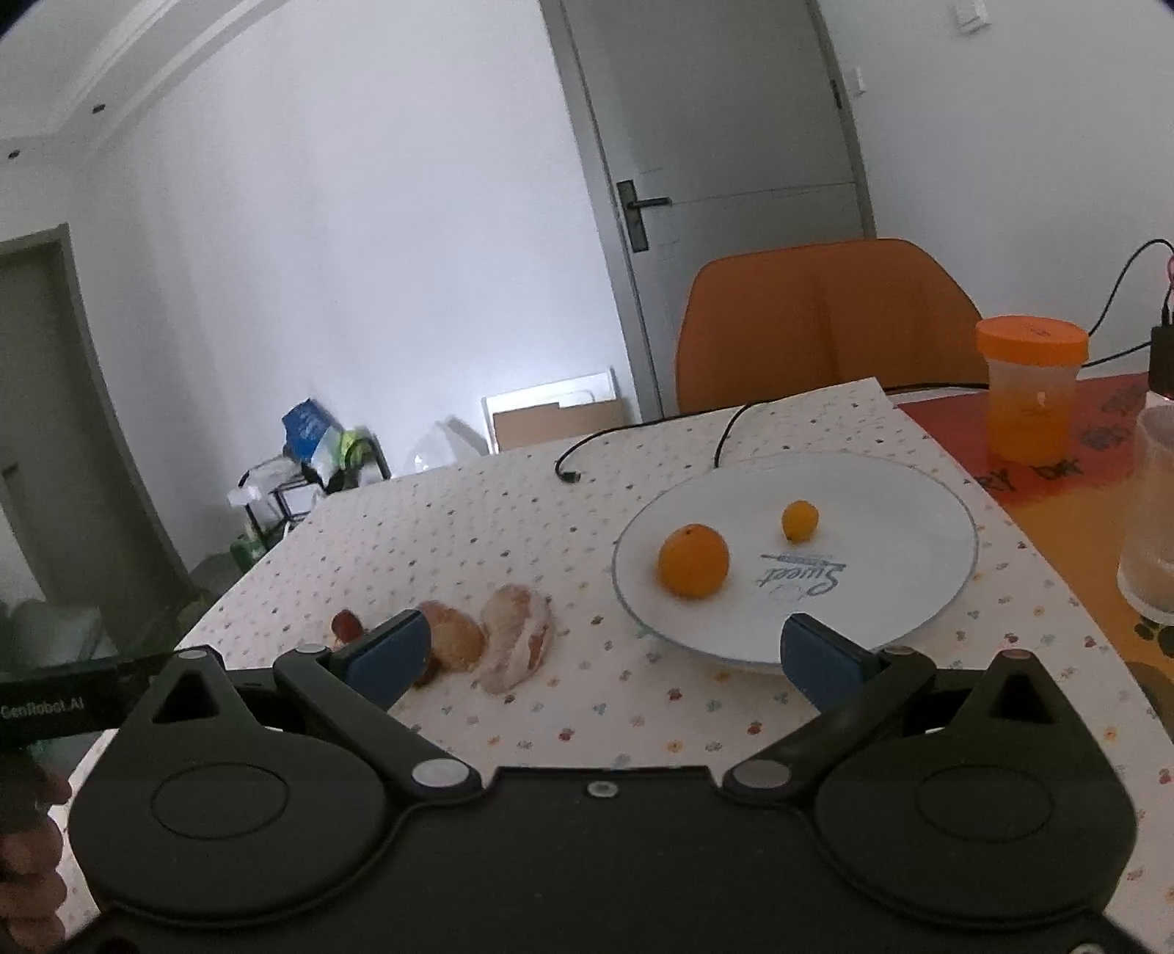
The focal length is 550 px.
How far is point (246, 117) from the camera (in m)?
1.379
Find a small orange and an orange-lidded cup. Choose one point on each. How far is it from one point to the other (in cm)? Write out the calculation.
Small orange: pixel (695, 555), depth ≈ 29.2 cm
Orange-lidded cup: pixel (1033, 356), depth ≈ 29.2 cm
Difference across the image ≈ 28.5 cm
Depth difference = 29.2 - 29.2 = 0.0 cm
Straight-line distance = sqrt(difference across the image^2 + depth difference^2) = sqrt(28.5^2 + 0.0^2) = 28.5 cm
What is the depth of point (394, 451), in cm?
192.3
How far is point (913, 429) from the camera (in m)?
0.425
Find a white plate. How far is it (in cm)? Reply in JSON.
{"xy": [890, 555], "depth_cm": 28.4}
